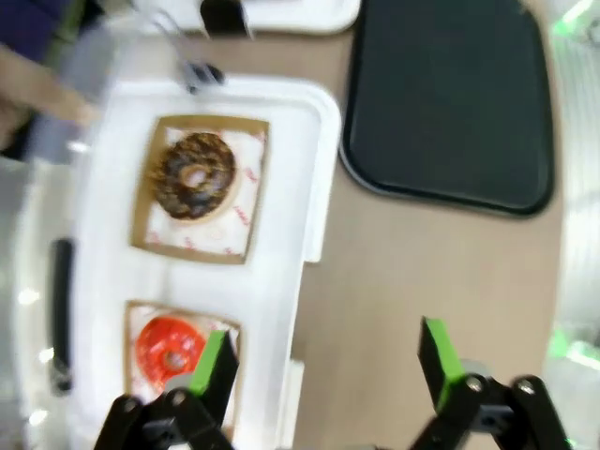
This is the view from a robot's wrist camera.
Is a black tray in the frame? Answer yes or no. Yes.
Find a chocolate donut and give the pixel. [194, 175]
